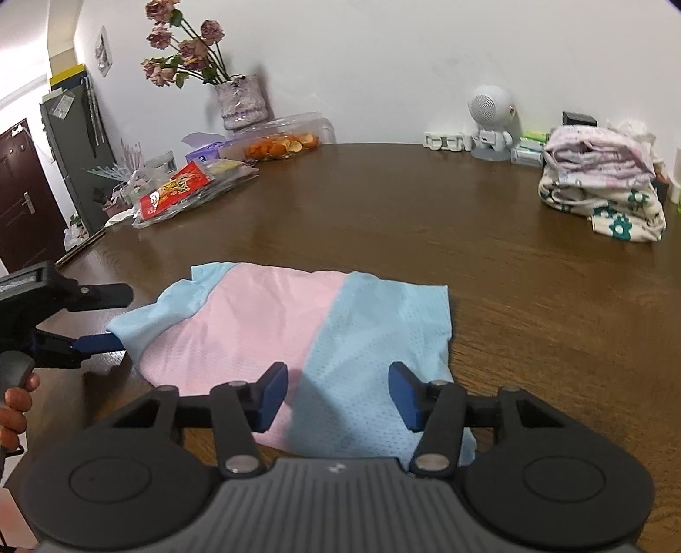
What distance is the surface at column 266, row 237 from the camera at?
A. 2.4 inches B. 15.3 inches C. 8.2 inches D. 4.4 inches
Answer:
B
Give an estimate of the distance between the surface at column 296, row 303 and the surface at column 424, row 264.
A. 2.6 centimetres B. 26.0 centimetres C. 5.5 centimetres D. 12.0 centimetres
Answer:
D
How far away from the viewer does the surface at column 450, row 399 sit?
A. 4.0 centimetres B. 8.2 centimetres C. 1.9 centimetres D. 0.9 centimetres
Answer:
B
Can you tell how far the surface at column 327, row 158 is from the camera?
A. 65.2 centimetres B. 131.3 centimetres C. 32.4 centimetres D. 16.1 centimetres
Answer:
A
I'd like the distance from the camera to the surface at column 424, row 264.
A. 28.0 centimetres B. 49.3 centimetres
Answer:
A
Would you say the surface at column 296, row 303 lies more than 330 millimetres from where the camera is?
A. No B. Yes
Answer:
A
